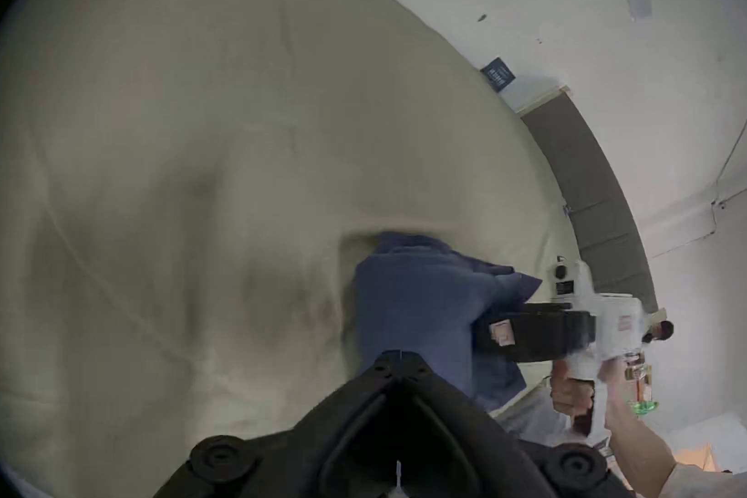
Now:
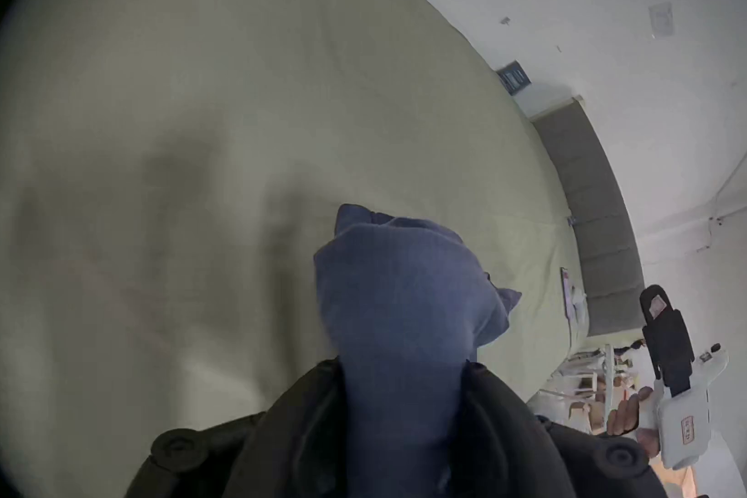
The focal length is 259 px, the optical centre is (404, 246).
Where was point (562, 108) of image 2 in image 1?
[549, 101]
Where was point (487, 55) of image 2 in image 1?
[469, 54]
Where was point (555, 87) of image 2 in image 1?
[540, 80]
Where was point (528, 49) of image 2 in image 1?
[509, 45]
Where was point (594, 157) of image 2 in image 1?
[585, 146]
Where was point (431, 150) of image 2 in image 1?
[389, 118]
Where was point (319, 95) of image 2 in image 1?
[268, 65]
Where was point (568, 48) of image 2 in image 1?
[549, 39]
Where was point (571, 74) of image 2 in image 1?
[555, 65]
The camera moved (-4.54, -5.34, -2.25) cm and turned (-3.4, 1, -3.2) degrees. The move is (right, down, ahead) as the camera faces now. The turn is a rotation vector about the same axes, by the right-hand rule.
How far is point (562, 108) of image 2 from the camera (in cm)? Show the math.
Match in image 1: (549, 101)
Lens distortion: too large to triangulate
Depth by eye ≈ 107.2 cm
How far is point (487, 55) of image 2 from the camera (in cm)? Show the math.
Match in image 1: (469, 54)
Lens distortion: too large to triangulate
Depth by eye ≈ 89.3 cm
